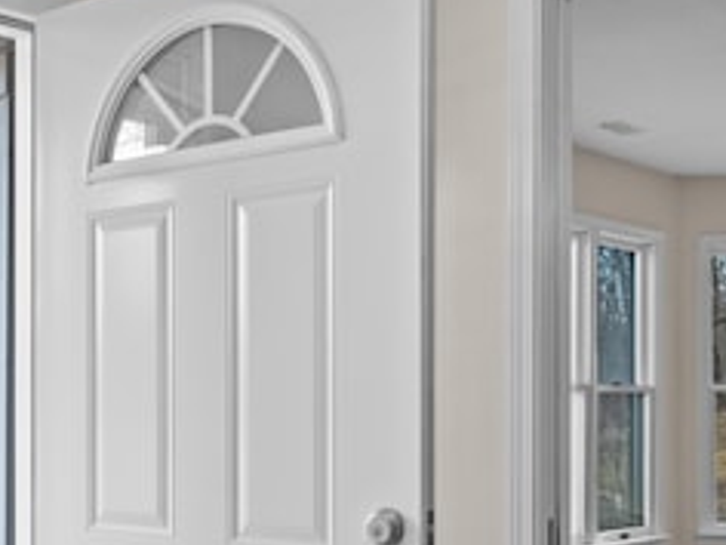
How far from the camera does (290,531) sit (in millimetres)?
2099

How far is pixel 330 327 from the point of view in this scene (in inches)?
82.6

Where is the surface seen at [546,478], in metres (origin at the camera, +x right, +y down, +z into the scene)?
(0.39, 0.45, 2.46)

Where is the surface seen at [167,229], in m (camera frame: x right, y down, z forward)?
(-0.41, -0.09, 2.32)

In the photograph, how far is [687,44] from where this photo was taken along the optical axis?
193 inches

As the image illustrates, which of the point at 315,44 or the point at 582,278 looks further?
the point at 582,278

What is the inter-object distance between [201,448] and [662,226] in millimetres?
5646

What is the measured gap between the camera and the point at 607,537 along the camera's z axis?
22.1 feet

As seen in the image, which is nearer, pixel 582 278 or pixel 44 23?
pixel 44 23

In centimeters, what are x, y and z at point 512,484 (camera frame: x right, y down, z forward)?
(32, 46, 246)

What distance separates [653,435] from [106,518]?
5.39 metres

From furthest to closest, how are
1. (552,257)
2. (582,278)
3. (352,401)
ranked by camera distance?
1. (582,278)
2. (552,257)
3. (352,401)

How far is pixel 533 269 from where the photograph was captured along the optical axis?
2.48m

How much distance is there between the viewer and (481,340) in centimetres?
256

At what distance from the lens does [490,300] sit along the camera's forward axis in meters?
2.55

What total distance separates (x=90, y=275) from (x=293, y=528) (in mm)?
749

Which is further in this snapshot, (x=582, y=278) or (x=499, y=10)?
(x=582, y=278)

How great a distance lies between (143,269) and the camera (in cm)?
234

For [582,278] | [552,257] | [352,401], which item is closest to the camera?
[352,401]

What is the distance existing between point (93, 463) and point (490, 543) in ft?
2.94

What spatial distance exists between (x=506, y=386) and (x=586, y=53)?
2789 mm

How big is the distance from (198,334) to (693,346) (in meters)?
5.75

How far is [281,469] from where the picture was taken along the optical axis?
2.12 m
